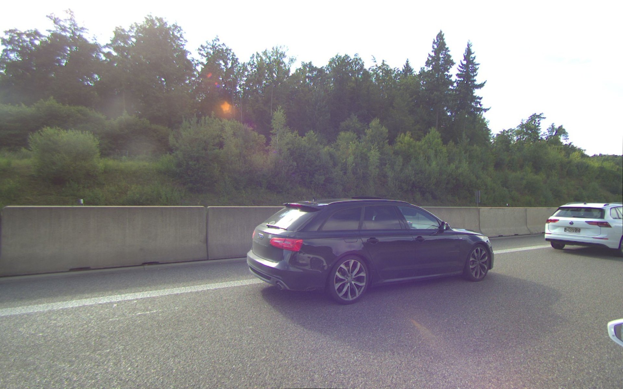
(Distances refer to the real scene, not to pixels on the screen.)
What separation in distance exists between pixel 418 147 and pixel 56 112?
4721 centimetres

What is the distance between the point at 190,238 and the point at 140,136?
3240 cm

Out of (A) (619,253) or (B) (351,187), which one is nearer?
(A) (619,253)

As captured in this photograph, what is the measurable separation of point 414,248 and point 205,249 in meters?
4.62

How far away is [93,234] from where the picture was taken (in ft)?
20.4

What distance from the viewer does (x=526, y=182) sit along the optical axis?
58.6 metres

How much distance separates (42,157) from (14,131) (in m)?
10.1

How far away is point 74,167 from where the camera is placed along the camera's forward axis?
23435 mm

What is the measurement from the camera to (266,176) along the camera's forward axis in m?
31.1

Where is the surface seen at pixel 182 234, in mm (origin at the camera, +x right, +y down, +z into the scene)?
(-2911, 810, 7092)

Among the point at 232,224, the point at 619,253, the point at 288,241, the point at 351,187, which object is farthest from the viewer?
the point at 351,187

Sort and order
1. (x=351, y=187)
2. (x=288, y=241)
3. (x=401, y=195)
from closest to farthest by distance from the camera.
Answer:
(x=288, y=241)
(x=351, y=187)
(x=401, y=195)

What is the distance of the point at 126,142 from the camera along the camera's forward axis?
1331 inches

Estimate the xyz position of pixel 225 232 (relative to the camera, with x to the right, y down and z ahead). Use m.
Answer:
(-2.08, 0.81, 7.55)

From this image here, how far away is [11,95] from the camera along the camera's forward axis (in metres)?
51.0

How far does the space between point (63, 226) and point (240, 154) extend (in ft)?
85.4

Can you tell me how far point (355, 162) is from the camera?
39573mm

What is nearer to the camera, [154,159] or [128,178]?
[128,178]

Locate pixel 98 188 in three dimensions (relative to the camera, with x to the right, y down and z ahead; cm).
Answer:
(-1629, -57, 2413)

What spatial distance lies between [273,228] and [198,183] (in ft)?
83.5

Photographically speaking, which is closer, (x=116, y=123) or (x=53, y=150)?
(x=53, y=150)

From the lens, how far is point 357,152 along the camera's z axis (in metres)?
40.5

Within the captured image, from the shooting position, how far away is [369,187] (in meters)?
37.1
